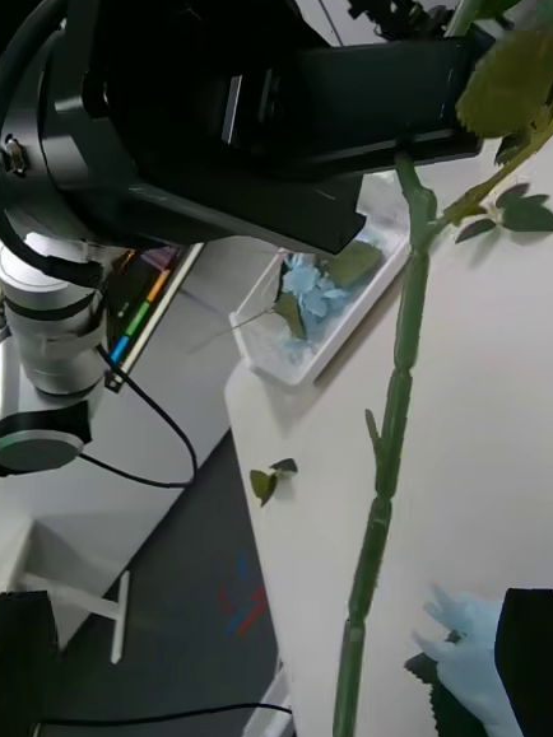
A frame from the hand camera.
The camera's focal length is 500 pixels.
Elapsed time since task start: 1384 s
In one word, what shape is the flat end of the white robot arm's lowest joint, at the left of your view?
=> Round
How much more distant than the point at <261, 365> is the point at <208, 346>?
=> Just about 6.5ft.
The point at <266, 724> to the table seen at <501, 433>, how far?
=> My estimate is 4.9ft.
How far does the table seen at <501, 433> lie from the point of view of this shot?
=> About 1.6ft.
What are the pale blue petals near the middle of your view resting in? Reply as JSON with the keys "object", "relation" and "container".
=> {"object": "pale blue petals", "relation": "in", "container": "white tray"}
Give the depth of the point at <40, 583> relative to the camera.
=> Close to 9.3ft.
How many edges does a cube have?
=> 12 edges
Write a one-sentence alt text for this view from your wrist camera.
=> A black robot gripper and a long green plant stem are seen above a white table with pale blue flowers and scattered leaves.
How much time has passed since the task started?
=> 1384 seconds
